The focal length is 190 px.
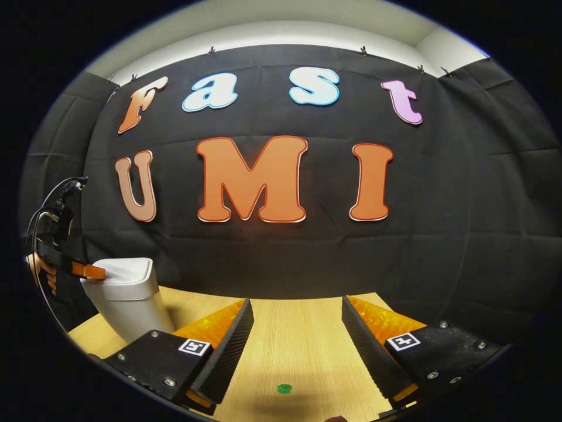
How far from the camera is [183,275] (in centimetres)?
62.6

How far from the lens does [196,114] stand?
1.789 ft

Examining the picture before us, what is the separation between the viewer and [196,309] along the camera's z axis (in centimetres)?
53.9

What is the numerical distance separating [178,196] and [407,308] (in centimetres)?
112.5

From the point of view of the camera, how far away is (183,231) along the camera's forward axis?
0.60 m

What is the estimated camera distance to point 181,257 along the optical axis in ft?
2.01

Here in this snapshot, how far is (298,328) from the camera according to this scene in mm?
476

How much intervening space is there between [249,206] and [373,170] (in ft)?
1.45

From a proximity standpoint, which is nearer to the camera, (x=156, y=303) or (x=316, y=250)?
(x=156, y=303)

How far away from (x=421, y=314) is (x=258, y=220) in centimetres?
96.8

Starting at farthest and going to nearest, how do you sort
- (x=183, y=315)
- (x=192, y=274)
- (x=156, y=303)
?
(x=192, y=274), (x=183, y=315), (x=156, y=303)

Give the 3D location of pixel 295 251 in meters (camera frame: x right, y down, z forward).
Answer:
(0.049, 0.154, 0.616)

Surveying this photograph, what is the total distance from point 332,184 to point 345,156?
4.75 inches

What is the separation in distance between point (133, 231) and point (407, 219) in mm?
1075

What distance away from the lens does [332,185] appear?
0.59 metres

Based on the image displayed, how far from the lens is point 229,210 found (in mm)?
582

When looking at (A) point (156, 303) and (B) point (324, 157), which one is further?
(B) point (324, 157)

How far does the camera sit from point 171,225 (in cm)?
59.3

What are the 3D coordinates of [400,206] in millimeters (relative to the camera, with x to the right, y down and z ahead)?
(445, -24, 606)

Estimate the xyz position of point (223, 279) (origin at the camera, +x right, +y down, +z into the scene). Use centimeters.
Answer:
(-21.5, 28.4, 63.0)

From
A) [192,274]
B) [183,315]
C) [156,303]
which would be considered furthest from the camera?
[192,274]

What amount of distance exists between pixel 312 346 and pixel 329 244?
0.38 metres

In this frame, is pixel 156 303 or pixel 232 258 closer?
pixel 156 303
